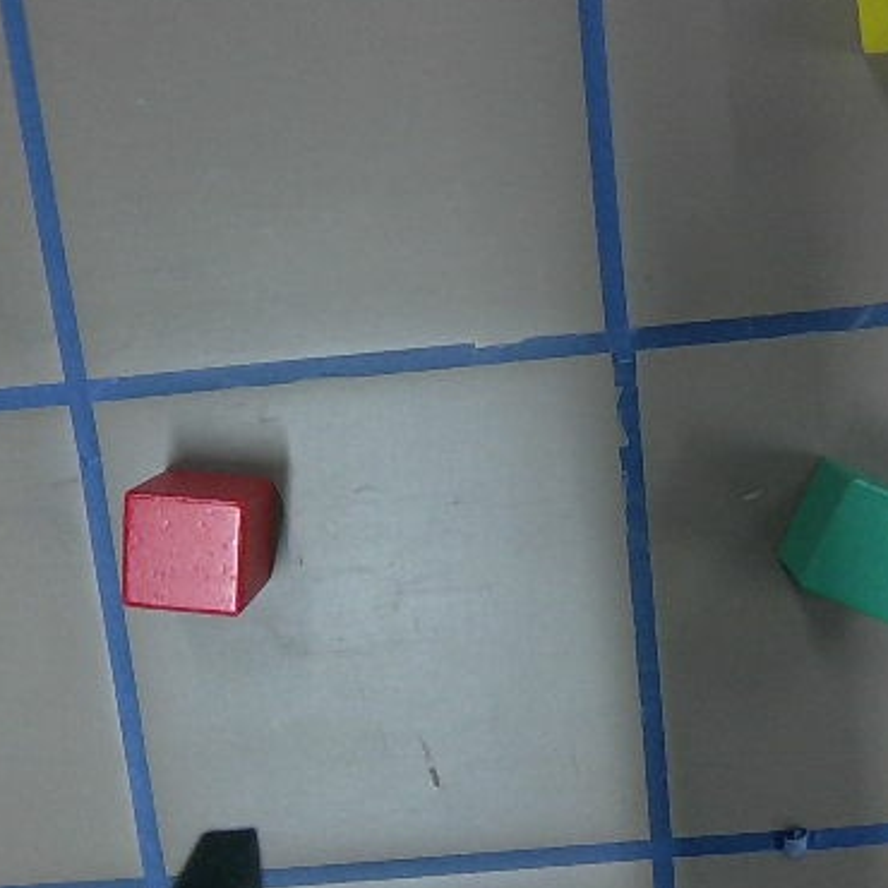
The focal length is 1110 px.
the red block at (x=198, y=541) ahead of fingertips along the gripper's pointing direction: 0.289 metres
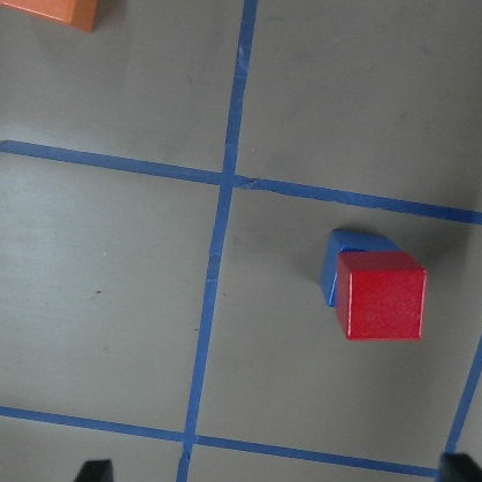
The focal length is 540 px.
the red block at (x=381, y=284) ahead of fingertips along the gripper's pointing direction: 0.186 metres
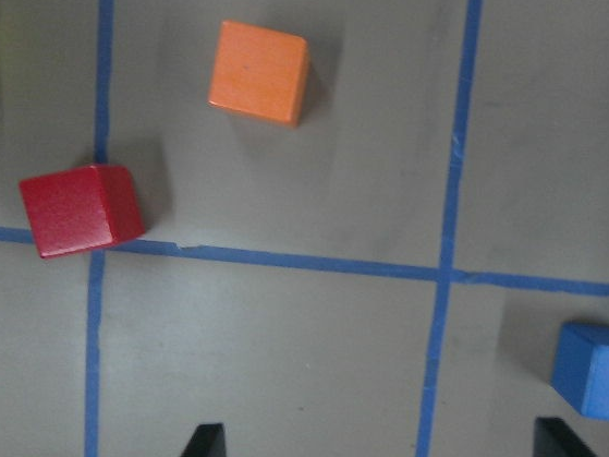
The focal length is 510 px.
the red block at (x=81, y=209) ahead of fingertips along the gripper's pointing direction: 0.151 metres
